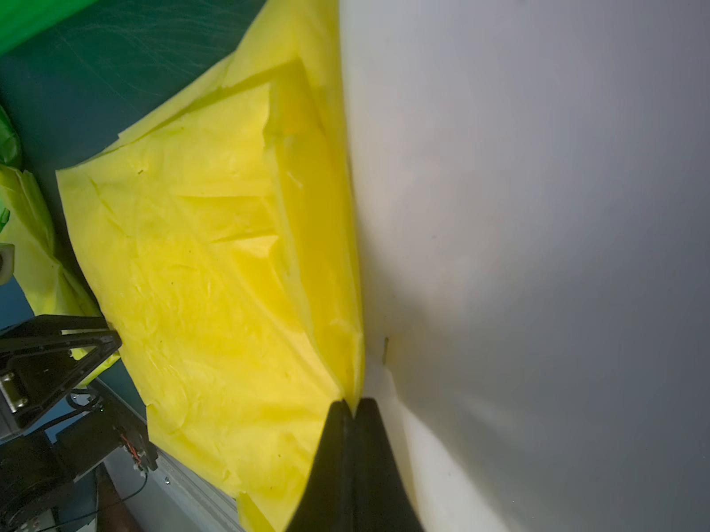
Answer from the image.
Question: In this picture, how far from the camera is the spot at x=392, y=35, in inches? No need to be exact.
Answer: 3 in

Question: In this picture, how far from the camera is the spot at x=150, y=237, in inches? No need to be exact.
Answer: 6 in

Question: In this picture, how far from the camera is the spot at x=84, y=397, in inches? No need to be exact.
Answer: 17 in

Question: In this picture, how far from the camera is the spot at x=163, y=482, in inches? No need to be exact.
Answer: 15 in

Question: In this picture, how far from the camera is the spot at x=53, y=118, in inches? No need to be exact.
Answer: 8 in

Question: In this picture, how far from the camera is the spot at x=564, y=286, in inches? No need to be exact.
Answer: 3 in

